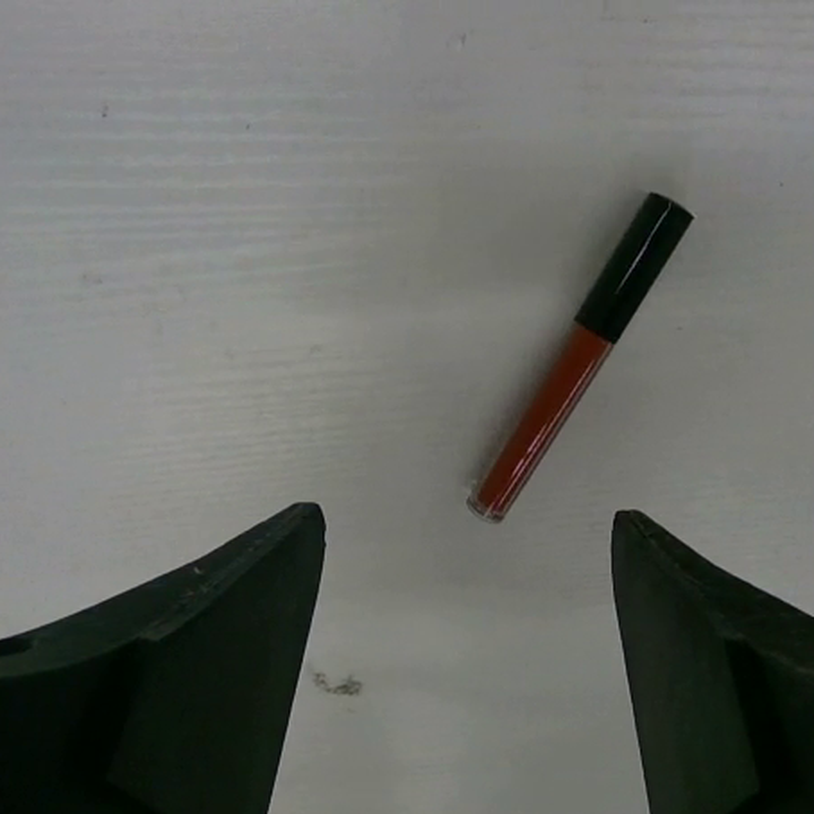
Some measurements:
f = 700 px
the lip gloss measured width (cm): 1.2
the lip gloss length estimate (cm): 10.4
